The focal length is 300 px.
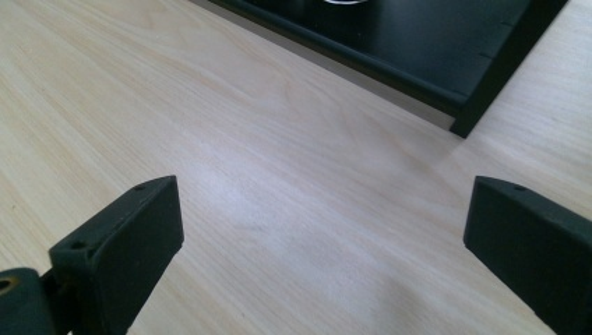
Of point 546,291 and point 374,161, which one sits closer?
point 546,291

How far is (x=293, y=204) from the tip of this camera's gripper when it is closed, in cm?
3.9

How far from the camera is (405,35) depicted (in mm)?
197

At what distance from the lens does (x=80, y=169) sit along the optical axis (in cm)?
16.2

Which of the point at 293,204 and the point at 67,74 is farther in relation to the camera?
the point at 67,74

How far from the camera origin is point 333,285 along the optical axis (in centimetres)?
12.9

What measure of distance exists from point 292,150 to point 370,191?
0.153ft

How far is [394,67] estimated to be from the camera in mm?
178

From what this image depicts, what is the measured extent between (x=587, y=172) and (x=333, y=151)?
12.9 cm

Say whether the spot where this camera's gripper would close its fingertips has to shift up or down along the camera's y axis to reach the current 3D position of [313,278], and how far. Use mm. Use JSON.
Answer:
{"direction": "down", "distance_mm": 41}

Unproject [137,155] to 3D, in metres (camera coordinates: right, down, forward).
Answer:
(-0.087, -0.006, 0.166)

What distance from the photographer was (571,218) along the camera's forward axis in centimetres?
6.8

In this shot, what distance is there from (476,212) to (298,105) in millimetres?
118

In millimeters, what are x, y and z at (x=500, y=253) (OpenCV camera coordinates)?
(55, 23, 81)

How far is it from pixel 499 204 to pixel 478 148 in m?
0.095

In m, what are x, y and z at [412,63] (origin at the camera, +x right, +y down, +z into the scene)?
(0.070, -0.062, 0.182)

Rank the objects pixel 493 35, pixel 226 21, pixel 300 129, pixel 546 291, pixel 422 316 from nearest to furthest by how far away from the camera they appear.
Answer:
pixel 546 291
pixel 422 316
pixel 300 129
pixel 493 35
pixel 226 21

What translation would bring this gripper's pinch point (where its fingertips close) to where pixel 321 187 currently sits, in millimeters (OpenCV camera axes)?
(4, 4, 40)

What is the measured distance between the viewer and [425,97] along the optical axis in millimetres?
172

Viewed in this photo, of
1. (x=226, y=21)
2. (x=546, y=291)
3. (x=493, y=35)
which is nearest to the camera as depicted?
(x=546, y=291)

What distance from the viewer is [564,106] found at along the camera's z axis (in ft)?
0.581

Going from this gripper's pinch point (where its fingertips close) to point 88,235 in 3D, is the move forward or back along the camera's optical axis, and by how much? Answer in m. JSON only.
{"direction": "back", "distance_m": 0.050}

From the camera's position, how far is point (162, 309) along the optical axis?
0.125 meters

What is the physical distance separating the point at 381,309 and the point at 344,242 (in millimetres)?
31

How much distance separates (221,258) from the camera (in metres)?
0.136

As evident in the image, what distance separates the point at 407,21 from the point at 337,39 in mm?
52

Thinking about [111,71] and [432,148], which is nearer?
[432,148]
